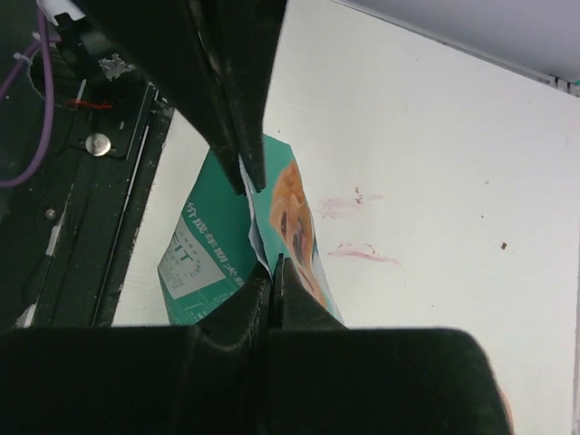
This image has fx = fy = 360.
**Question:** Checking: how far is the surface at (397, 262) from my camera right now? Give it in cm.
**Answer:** Close to 52.9 centimeters.

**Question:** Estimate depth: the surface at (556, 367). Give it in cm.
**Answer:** Estimated at 56.8 centimeters.

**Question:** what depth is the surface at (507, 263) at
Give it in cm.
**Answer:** Maybe 57.5 centimeters.

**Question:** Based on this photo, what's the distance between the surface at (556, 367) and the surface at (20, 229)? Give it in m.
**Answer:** Straight line: 0.799 meters.

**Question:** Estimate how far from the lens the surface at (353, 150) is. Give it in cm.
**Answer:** It's roughly 54.0 centimeters from the lens.

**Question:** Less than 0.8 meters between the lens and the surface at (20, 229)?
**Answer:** Yep

